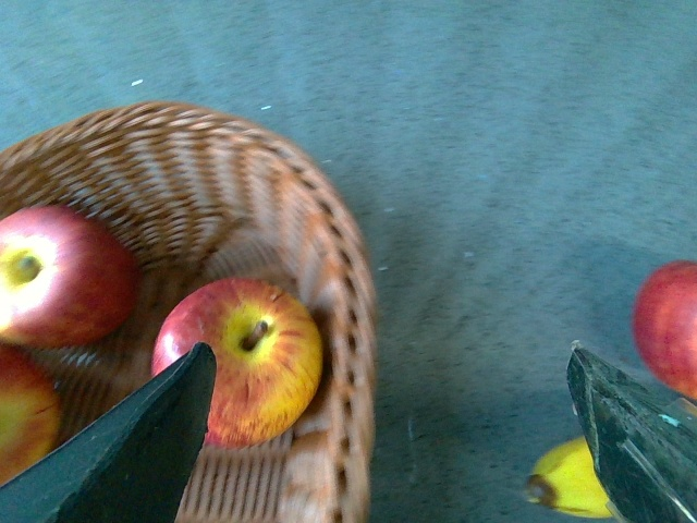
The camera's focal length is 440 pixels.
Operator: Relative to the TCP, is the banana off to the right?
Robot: Yes
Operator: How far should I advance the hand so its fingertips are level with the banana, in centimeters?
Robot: 4.0 centimetres
